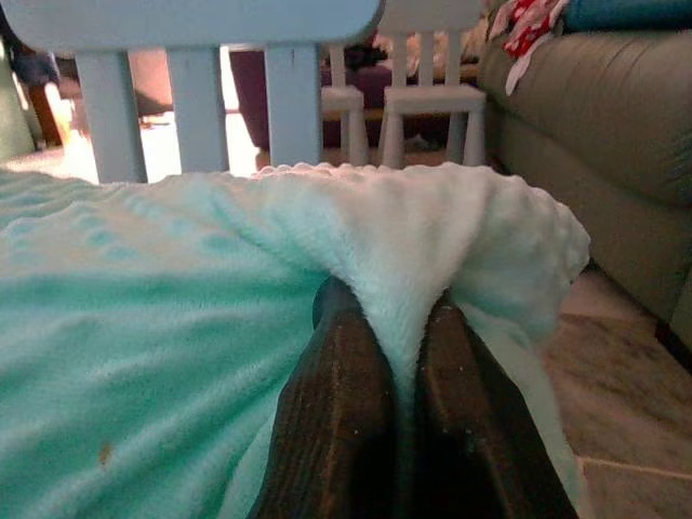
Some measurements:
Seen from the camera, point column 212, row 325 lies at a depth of 0.101 m.
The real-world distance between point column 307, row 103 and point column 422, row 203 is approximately 0.284 m.
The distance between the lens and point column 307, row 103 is 0.364 m.
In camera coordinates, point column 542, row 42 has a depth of 1.025 m.
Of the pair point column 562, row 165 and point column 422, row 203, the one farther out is point column 562, row 165.
